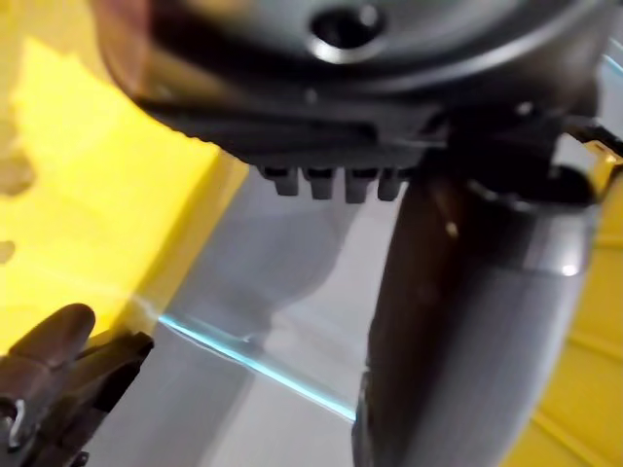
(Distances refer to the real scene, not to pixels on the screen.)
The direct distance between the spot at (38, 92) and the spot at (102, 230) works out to 10.0 centimeters.
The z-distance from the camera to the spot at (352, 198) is 12.6 centimeters.
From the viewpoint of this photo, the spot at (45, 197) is 17.4 centimeters away.
